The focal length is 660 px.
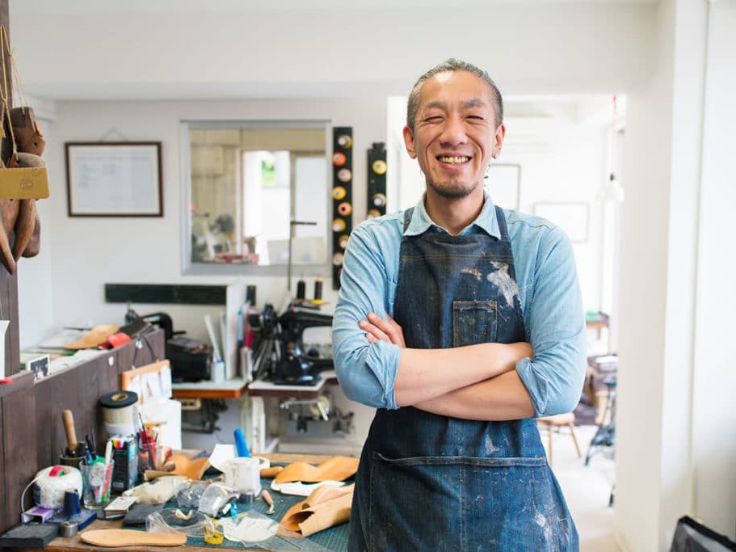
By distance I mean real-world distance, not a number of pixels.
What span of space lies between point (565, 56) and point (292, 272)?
218cm

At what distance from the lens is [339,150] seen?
13.9 feet

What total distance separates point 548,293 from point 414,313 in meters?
0.28

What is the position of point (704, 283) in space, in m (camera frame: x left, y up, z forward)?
(-1.51, -0.03, 2.92)

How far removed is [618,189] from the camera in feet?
17.4

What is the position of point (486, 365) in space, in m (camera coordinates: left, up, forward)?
(-0.24, -0.18, 1.30)

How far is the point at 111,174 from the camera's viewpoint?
4465 mm

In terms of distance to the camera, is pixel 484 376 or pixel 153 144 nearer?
pixel 484 376

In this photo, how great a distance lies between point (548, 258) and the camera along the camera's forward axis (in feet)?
4.41

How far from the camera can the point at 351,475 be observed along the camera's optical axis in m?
2.37

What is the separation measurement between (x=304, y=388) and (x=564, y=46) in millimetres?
2290

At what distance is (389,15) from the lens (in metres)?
3.24

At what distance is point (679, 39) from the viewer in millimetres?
2843

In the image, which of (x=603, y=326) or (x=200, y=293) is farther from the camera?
(x=603, y=326)

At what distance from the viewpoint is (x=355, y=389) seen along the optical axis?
129cm

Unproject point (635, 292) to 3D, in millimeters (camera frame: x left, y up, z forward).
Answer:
(-1376, -87, 3368)

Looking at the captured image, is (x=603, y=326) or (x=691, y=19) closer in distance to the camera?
(x=691, y=19)

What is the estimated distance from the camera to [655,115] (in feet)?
10.2

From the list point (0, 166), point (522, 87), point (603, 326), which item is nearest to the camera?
point (0, 166)

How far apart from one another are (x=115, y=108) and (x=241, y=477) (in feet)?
10.3

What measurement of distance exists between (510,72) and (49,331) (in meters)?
3.50

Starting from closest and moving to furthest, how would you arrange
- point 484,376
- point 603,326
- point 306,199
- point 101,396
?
point 484,376 → point 101,396 → point 306,199 → point 603,326

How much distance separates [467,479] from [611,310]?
5770 millimetres
